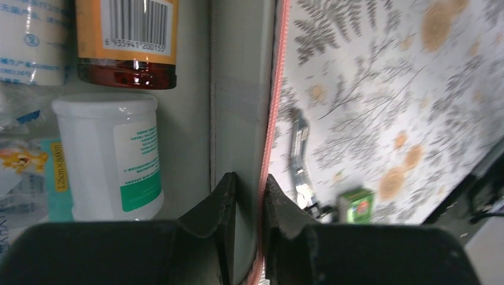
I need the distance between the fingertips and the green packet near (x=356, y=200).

15.6 centimetres.

